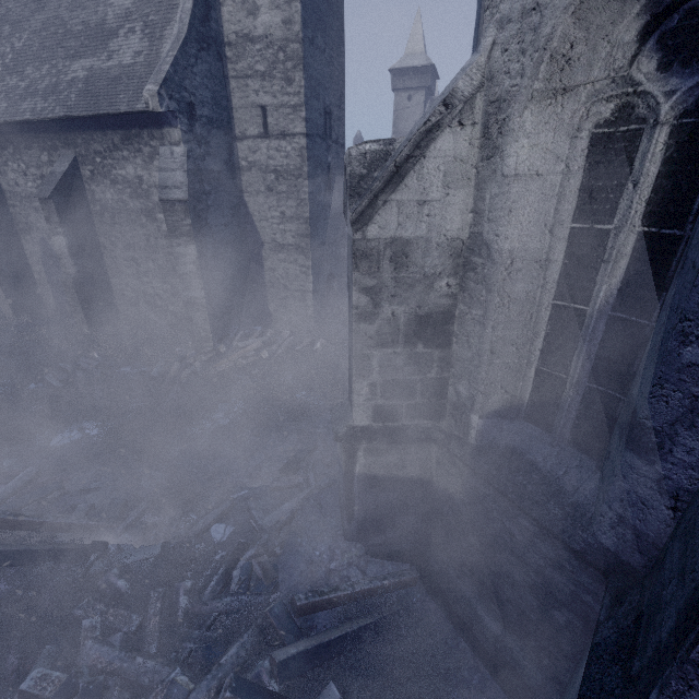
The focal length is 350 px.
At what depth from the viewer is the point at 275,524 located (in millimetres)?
5574

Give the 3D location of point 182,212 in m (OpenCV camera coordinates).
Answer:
(-4.34, -3.58, 9.12)

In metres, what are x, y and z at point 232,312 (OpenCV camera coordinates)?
(-4.20, -1.31, 12.49)

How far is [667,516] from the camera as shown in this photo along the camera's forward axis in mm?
2346

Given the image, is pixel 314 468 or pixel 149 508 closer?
pixel 149 508

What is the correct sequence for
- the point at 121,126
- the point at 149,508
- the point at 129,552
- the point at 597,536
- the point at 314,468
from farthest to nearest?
1. the point at 121,126
2. the point at 314,468
3. the point at 149,508
4. the point at 129,552
5. the point at 597,536

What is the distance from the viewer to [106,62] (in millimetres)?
10141

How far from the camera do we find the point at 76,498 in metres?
6.15

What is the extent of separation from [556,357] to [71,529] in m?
7.07

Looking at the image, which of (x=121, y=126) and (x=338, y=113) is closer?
(x=121, y=126)

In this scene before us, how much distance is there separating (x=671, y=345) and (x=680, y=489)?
0.95 metres

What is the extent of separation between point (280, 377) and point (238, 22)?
33.4 feet

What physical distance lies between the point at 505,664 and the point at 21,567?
639cm

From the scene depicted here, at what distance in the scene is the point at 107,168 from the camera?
421 inches

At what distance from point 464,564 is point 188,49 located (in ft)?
42.6

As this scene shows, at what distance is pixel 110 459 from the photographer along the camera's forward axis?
6930 mm

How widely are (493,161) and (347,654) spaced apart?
5.20 meters

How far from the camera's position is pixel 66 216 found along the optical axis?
11.0 meters

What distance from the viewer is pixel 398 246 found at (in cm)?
338

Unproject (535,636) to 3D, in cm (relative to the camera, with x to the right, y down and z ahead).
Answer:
(192, 296, 361)

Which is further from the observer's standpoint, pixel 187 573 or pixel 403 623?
pixel 187 573

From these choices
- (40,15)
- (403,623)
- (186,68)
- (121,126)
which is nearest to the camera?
(403,623)

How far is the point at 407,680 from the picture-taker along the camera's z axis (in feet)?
12.8
